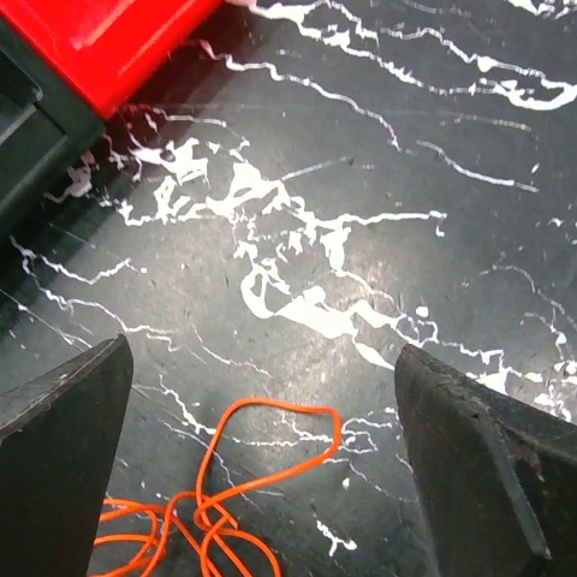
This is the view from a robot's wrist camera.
Q1. Lateral shift needed to align the end effector with the orange knot at (x=221, y=529)?
A1. 14 millimetres left

